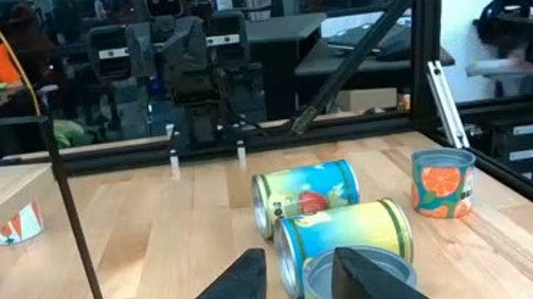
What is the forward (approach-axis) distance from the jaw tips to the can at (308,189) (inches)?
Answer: Roughly 13.4 inches.
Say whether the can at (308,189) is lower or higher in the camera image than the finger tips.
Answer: Higher.
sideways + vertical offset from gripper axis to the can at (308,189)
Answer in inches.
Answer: 1.7 inches to the right; 4.3 inches down.
